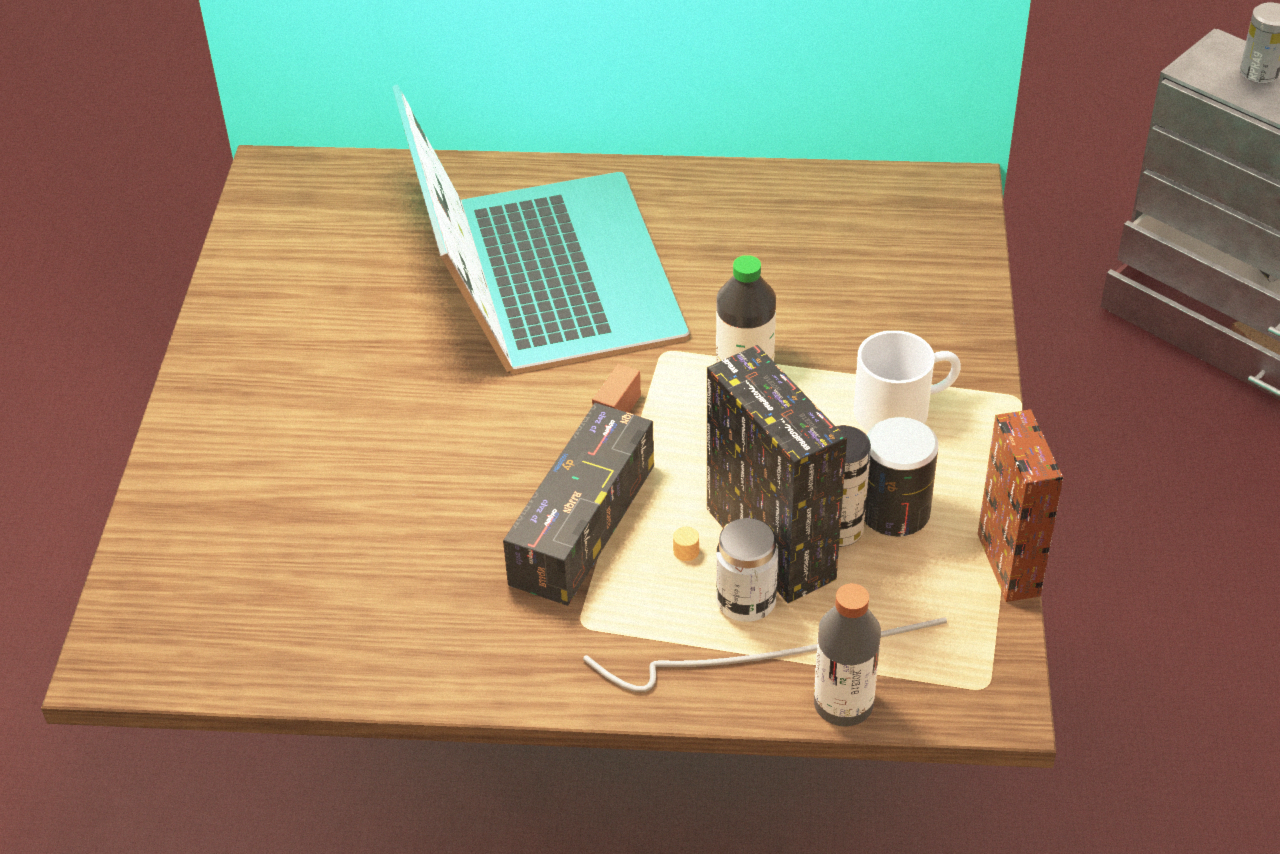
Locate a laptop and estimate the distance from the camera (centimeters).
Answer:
(550, 264), 234.3 centimeters

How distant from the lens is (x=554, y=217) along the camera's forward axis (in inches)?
94.74

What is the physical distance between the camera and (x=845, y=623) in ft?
5.863

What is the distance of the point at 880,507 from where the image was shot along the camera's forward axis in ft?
6.604

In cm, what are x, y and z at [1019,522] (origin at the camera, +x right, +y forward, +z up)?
(36.7, 189.0, -9.2)

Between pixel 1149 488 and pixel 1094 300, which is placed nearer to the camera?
pixel 1149 488

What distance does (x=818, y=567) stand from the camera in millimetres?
1969

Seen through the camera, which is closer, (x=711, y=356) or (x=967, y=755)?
(x=967, y=755)

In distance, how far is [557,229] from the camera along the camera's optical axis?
2.388 metres

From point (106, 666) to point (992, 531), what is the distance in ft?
2.951

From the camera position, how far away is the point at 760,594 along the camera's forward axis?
193.3cm

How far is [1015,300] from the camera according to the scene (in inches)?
144.83

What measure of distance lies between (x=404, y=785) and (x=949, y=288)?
118.7 cm

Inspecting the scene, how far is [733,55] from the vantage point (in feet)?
7.850

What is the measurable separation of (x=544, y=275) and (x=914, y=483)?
1.888ft

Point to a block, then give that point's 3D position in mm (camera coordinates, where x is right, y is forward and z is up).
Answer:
(620, 389), at (-21, 2150, 41)

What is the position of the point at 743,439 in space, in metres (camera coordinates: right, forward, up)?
(0.101, 1.917, -0.012)

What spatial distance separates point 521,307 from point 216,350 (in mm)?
357

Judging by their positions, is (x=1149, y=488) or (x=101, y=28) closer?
(x=1149, y=488)
